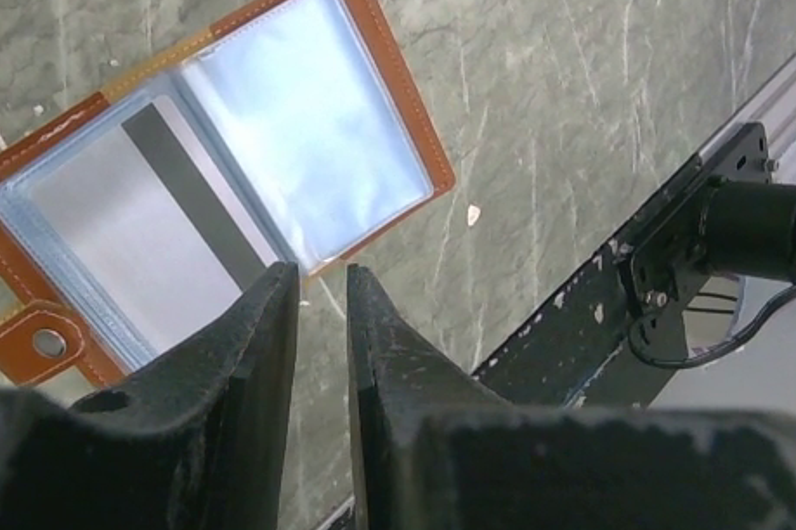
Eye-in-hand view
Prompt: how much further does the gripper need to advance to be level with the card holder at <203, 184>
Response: About 7.0 cm.

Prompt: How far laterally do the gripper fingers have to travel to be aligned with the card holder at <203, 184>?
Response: 5.2 cm left.

